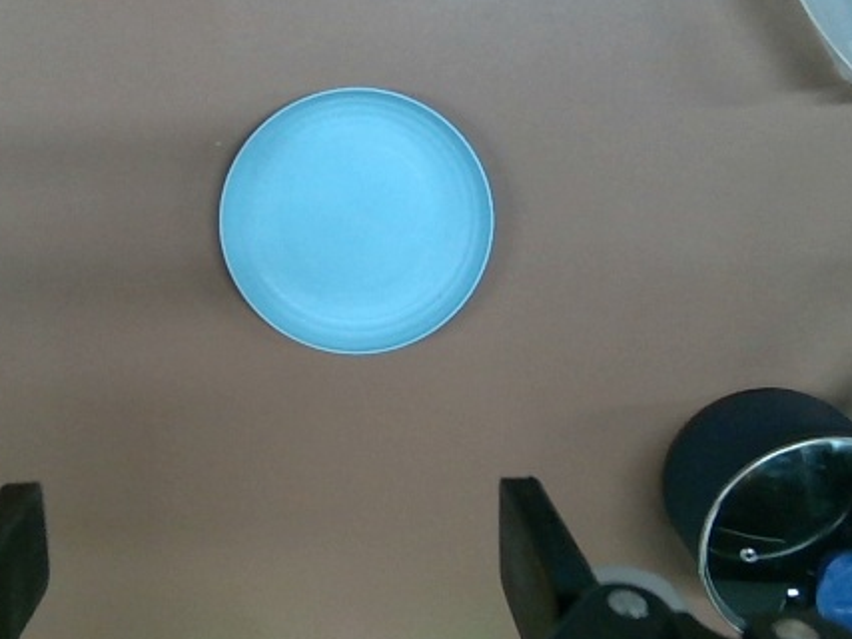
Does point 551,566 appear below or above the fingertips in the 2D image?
below
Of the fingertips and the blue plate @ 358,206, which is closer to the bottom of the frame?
the fingertips
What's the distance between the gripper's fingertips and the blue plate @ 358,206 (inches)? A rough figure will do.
16
